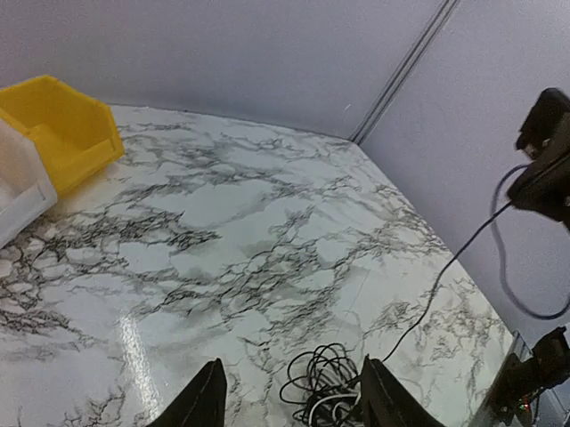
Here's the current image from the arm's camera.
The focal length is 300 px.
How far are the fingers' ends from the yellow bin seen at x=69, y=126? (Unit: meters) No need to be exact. ~0.43 meters
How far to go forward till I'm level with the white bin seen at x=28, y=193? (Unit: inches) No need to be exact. ~6 inches
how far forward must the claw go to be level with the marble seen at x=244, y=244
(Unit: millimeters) ~264 millimeters
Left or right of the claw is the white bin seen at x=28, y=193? Left
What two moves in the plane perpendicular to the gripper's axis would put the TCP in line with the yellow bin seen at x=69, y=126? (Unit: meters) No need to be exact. Left by 0.31 meters; up by 0.07 meters
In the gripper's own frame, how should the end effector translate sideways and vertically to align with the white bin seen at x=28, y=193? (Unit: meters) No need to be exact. Left by 0.26 meters; up by 0.02 meters
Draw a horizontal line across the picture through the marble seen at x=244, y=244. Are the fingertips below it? Yes
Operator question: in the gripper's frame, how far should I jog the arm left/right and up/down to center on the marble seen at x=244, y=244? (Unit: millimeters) Left by 59 millimeters; down by 96 millimeters
